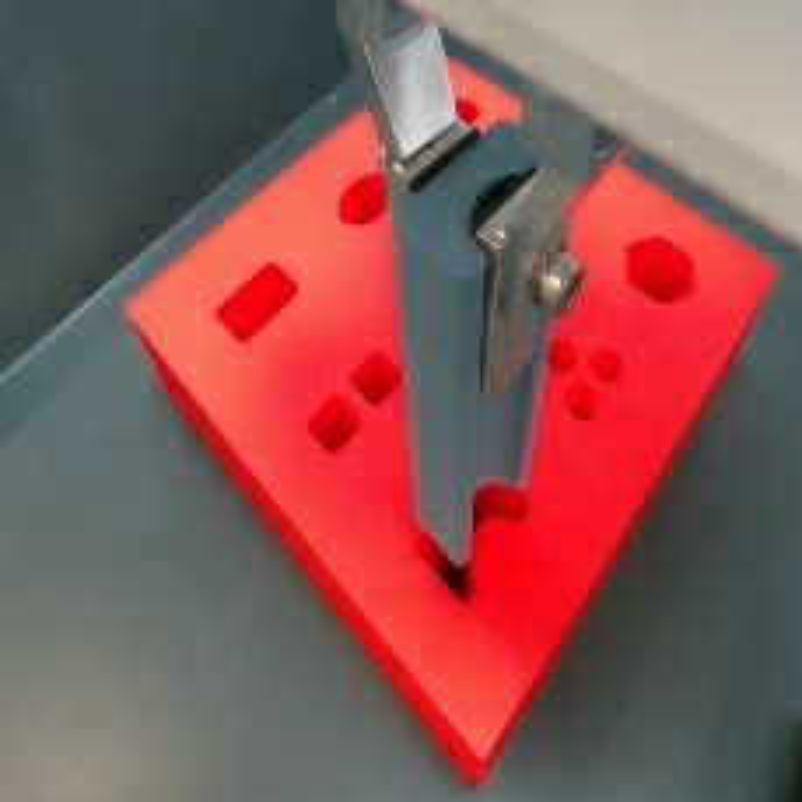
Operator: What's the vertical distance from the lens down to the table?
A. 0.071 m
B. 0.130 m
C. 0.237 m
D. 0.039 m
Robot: C
